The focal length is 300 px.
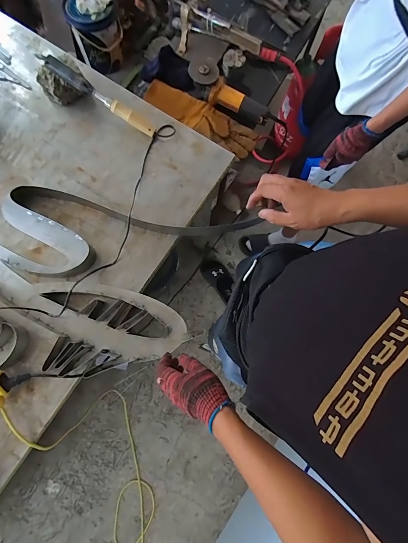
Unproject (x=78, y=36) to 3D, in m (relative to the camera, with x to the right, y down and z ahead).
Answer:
(-0.561, -1.055, 1.385)

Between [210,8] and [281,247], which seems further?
[210,8]

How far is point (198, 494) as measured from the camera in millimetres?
1292

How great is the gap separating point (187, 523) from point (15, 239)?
1344 mm

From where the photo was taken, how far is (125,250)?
750 mm

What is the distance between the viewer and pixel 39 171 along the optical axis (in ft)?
2.59

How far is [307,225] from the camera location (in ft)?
1.55

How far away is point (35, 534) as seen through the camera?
1248mm

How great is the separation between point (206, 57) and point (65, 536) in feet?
6.42

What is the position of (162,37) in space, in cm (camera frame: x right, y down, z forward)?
(-21.1, -120.0, 157.5)

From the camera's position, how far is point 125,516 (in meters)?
1.28

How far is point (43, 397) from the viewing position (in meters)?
0.68

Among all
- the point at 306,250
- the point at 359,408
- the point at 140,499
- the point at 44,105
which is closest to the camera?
the point at 359,408

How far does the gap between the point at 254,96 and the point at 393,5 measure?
551 millimetres

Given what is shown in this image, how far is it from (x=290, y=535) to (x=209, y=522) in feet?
3.94

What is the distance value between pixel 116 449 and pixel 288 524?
1.20 metres

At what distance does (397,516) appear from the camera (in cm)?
16.9

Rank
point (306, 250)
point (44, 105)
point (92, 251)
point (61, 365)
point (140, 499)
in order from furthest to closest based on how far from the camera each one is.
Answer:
point (140, 499)
point (44, 105)
point (92, 251)
point (61, 365)
point (306, 250)

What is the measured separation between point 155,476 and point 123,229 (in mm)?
1152

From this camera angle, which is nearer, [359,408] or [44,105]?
[359,408]

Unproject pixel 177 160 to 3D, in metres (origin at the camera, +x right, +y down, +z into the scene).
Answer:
(-0.070, -0.292, 0.801)

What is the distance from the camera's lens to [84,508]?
127.8cm
